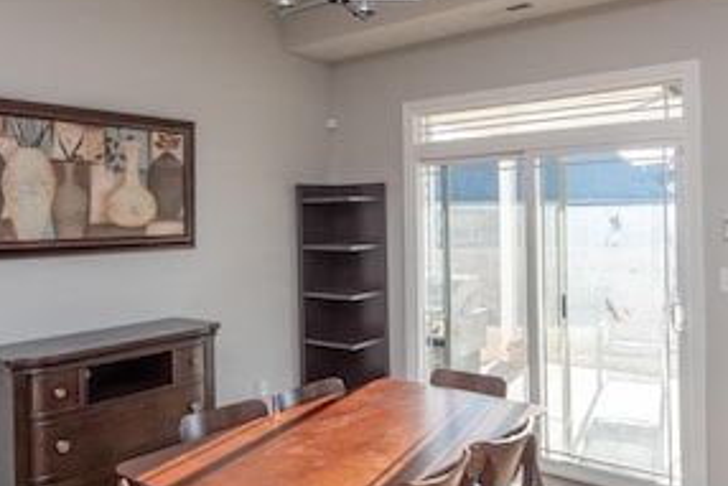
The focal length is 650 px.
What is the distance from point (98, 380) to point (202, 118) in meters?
1.63

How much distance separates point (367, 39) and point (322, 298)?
1785 mm

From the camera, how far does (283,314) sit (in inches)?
176

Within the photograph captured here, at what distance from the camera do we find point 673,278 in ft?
11.0

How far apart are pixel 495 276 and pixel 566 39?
4.89 feet

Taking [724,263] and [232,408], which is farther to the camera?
[724,263]

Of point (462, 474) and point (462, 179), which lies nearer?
point (462, 474)

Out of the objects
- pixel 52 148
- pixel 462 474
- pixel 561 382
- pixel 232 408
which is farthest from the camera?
pixel 561 382

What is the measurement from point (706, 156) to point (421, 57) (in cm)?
189

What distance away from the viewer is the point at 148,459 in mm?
2168

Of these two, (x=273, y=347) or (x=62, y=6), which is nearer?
(x=62, y=6)

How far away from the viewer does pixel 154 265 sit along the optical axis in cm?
368

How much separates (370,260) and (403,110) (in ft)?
3.47

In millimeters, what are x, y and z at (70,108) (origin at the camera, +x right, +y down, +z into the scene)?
(-1448, -679, 3212)

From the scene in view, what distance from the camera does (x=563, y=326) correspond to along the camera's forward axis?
3.78 metres

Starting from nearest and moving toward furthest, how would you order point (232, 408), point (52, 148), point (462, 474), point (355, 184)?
point (462, 474)
point (232, 408)
point (52, 148)
point (355, 184)

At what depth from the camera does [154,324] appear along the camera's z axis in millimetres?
3535

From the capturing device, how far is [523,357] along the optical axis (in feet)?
13.0

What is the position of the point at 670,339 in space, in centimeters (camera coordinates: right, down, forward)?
(163, 50, 340)

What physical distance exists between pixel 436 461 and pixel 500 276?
2100 millimetres

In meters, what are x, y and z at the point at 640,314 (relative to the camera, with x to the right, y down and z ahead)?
(1.51, 0.38, 3.49)

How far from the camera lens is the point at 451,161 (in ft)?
13.7

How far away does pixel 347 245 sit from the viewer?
441cm
